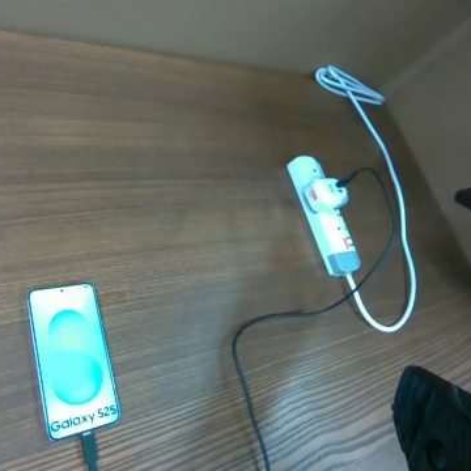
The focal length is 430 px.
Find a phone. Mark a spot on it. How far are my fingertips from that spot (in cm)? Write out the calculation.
Where the fingertips would meet: pixel (191, 386), depth ~ 9.5 cm
Phone: pixel (80, 401), depth ~ 41.0 cm
Forward = object depth - fingertip depth = 41.0 - 9.5 = 31.5 cm
Right of the fingertips ~ -11.1 cm
Down from the fingertips ~ 12.6 cm
Total distance = sqrt(forward**2 + right**2 + down**2) = sqrt(31.5**2 + (-11.1)**2 + 12.6**2) = 35.7 cm
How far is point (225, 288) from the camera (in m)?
0.554
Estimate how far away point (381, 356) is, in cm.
64.4
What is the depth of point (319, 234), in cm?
67.2
